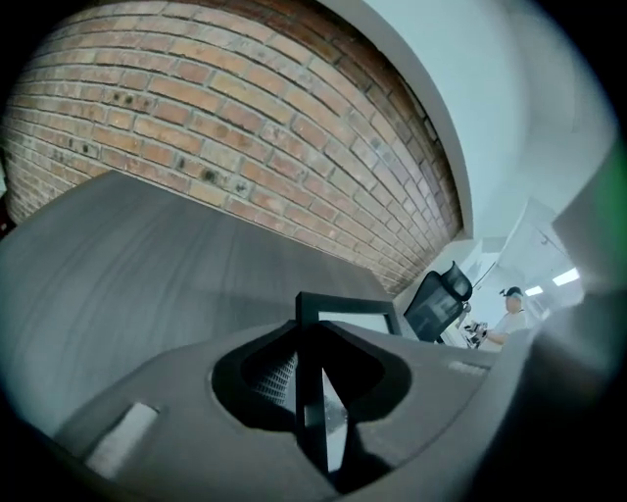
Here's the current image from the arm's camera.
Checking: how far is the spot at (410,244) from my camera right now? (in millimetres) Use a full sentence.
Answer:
The image puts the spot at (410,244) at a depth of 821 mm.
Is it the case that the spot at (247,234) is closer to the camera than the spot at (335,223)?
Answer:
yes
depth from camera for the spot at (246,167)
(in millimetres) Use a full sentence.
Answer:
From where the picture was taken, the spot at (246,167) is about 369 mm away.
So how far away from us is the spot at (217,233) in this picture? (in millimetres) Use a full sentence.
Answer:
The camera sees the spot at (217,233) at a depth of 340 mm.
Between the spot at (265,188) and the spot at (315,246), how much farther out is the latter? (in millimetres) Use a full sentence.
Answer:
The spot at (315,246) sits deeper in the scene than the spot at (265,188), by 194 mm.
